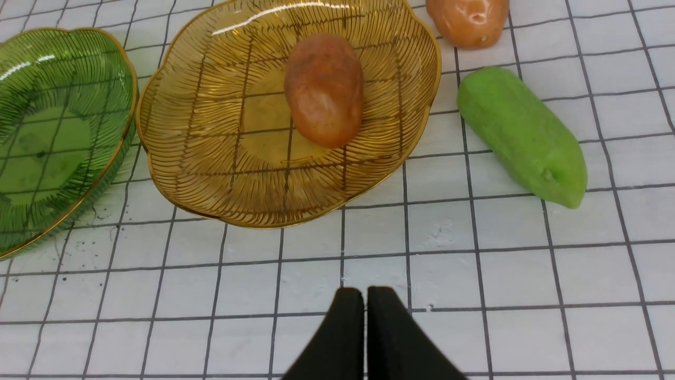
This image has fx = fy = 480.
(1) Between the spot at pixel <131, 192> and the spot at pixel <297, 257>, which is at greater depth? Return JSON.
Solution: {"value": "spot at pixel <131, 192>"}
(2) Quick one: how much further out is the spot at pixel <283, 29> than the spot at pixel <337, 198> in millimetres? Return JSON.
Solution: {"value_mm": 90}
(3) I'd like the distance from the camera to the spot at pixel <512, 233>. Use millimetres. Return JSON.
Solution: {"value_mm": 334}
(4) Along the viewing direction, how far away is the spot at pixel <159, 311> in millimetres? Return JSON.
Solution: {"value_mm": 364}
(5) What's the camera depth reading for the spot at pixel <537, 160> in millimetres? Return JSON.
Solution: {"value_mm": 312}
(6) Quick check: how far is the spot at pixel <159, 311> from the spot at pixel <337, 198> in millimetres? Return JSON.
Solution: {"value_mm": 160}
